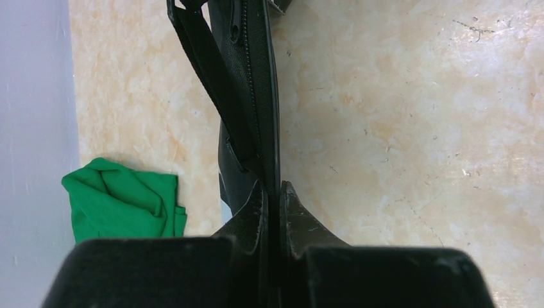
<question>Is the green cloth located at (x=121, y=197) less than 50 cm from where the fingers end? Answer yes or no.</question>
<answer>Yes</answer>
<question>How far are the tips of the gripper jaws from the black strap? Roughly is fine.</question>
<answer>Around 9 cm, I'd say.</answer>
